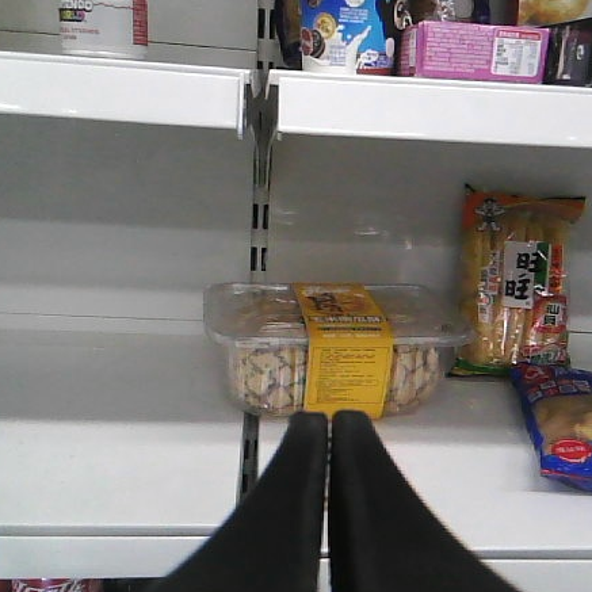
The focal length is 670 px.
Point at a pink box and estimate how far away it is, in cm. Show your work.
Position in the image: (438, 49)
Edges: (401, 47), (544, 55)
Size in the image = √((544 - 401)² + (55 - 47)²) = 143 px
Physical size ≈ 9.4 cm
Distance from the camera = focal length × physical size / size in the image = 670 × 9.4 / 143 = 44.0 cm
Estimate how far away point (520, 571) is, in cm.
45.3
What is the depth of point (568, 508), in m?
0.502
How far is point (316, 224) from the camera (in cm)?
74.2
